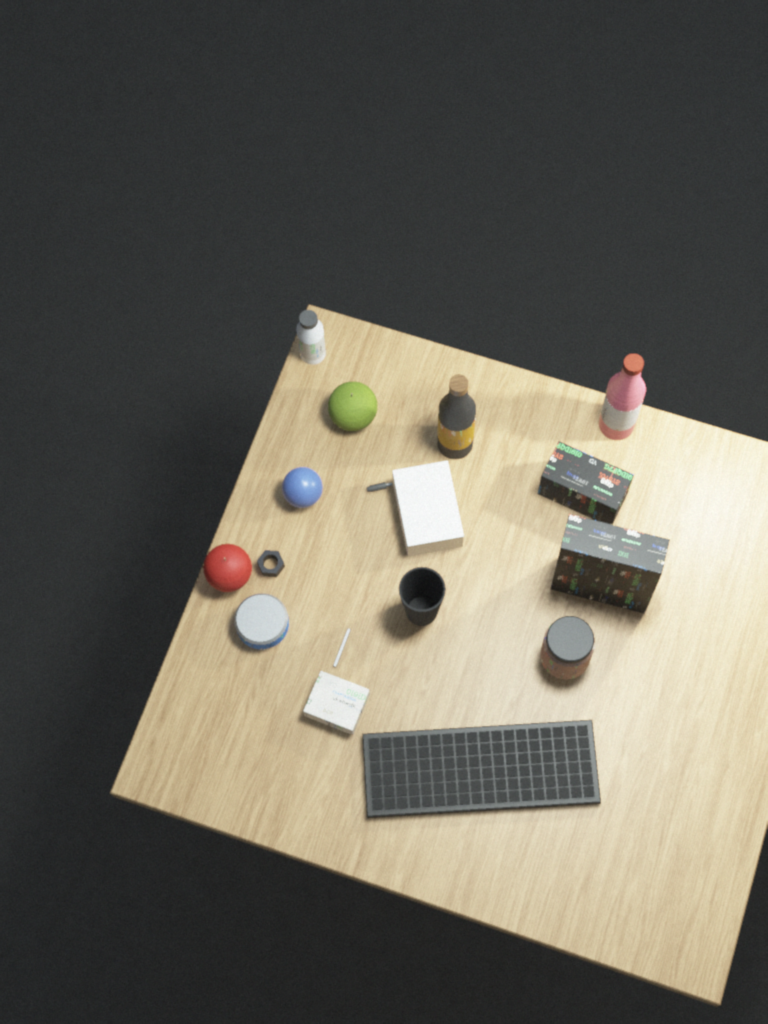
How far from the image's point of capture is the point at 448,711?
102.11 inches

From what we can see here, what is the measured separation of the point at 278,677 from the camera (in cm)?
261.8

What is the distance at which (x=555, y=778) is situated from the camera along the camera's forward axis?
2.539 m

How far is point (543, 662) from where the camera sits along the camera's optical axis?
8.526 ft

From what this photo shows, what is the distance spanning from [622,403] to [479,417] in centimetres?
26.5

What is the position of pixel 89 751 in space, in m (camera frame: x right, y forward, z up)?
(-0.605, 3.407, -0.492)

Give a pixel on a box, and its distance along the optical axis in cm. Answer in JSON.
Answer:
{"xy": [585, 483], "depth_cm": 264.2}

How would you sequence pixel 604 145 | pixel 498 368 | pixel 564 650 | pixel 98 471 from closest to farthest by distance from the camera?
1. pixel 564 650
2. pixel 498 368
3. pixel 98 471
4. pixel 604 145

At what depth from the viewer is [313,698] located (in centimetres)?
257.3

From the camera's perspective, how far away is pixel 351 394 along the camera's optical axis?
2699 millimetres

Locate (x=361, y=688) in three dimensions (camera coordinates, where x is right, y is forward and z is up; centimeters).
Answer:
(-3.5, 257.8, -27.4)

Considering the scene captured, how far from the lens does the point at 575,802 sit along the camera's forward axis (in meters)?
2.525

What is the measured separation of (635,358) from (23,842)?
5.369 feet

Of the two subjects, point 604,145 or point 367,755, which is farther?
point 604,145

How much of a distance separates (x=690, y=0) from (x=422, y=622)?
7.030 feet

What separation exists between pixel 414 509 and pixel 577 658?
363 mm

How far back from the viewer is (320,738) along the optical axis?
2581mm

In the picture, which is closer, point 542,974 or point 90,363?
point 542,974
